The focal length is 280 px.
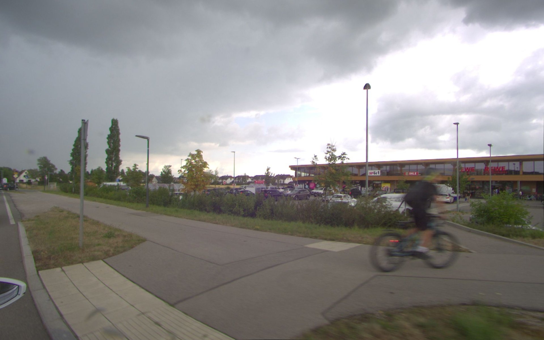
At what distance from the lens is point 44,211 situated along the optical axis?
14.1 meters

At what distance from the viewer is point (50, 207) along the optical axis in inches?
623

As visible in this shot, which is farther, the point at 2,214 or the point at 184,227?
the point at 2,214

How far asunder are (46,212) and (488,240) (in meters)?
17.4

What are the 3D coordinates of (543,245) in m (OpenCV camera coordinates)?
(6.59, 1.65, 6.78)

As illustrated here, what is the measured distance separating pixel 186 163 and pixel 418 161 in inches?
2324

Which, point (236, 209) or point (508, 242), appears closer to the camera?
point (508, 242)

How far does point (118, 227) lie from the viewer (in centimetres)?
842

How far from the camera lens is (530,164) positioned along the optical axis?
5381cm

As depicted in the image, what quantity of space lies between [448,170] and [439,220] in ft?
229

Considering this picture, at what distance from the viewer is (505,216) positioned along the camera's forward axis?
10.9 m

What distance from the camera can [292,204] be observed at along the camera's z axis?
48.1ft

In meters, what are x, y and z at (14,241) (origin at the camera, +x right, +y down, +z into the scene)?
(-6.23, 1.54, 6.71)

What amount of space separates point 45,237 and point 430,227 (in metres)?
8.39

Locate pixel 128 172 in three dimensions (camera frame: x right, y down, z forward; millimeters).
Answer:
(-17404, -342, 33564)

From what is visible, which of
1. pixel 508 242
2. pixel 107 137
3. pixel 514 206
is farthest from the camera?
pixel 107 137

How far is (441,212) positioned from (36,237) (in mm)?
8393

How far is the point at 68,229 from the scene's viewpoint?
8022mm

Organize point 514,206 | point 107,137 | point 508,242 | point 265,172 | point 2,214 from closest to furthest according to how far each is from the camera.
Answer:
point 508,242
point 514,206
point 2,214
point 265,172
point 107,137

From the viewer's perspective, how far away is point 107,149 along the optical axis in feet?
231

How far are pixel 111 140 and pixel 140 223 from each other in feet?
237

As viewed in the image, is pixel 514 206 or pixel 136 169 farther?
pixel 136 169

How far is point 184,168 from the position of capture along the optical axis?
22791 mm
